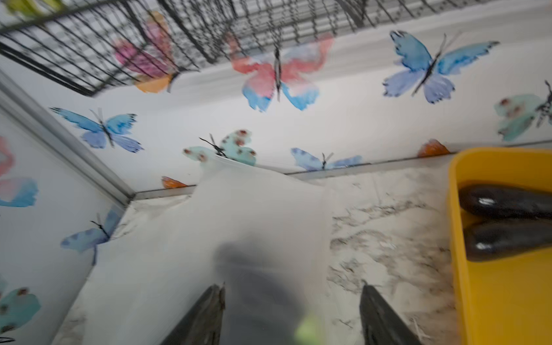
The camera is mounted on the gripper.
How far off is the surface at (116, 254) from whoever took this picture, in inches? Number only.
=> 16.2
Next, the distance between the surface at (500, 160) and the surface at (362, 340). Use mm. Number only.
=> 272
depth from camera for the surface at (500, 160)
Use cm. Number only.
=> 26.8
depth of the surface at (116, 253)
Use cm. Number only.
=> 41.3
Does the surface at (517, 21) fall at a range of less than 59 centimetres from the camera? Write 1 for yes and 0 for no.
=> 1
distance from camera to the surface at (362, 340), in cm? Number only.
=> 25.1
